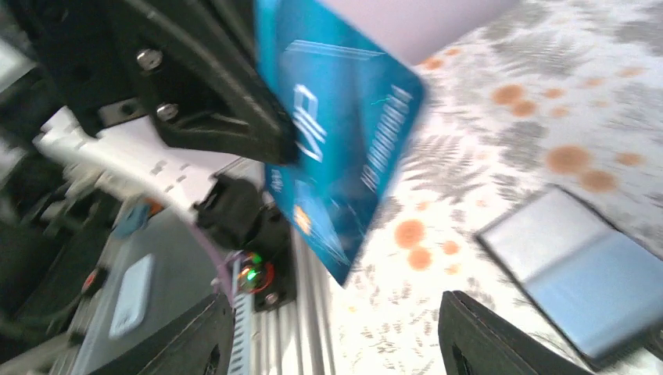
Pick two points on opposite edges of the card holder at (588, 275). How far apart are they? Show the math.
Actual size ≈ 10.3 cm
Edges: (538, 308), (623, 233)
Size in pixels = √((623 − 538)² + (308 − 233)²) = 113 px
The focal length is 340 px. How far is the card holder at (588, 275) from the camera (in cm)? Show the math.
Depth = focal length × actual size ÷ size in pixels = 340 × 10.3 ÷ 113 = 31.0 cm
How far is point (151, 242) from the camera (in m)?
0.744
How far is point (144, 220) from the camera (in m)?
0.813
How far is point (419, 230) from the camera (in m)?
0.420
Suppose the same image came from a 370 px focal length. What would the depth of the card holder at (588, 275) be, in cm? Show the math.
Depth = focal length × actual size ÷ size in pixels = 370 × 10.3 ÷ 113 = 33.7 cm
